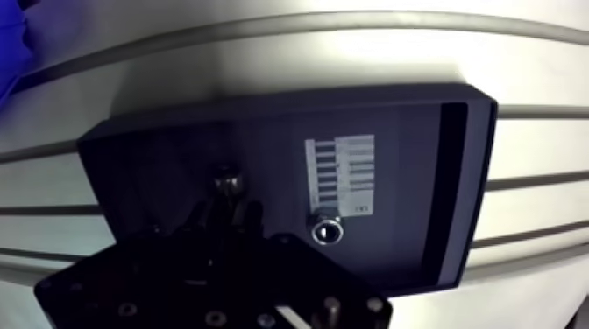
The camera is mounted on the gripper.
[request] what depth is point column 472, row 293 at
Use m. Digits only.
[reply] 0.221
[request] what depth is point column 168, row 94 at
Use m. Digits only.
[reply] 0.167
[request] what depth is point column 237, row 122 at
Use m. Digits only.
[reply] 0.168
